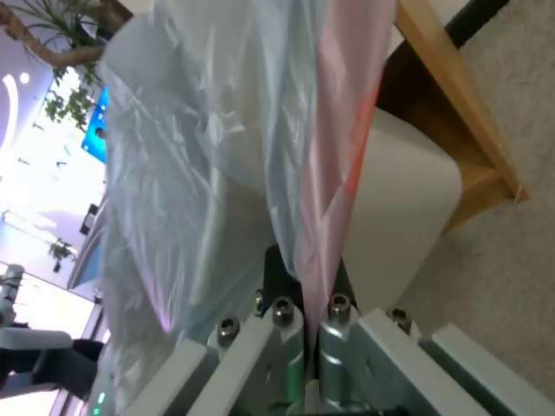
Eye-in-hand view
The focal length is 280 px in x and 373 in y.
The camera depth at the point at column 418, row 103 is 22in.
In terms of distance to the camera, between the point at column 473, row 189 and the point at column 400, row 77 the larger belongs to the point at column 400, row 77.
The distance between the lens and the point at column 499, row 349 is 15in.
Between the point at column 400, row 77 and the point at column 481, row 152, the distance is 10in.
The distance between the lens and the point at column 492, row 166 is 16in.
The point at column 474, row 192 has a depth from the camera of 17in.
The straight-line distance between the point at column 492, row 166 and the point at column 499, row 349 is 7in.
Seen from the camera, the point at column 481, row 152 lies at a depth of 16in.
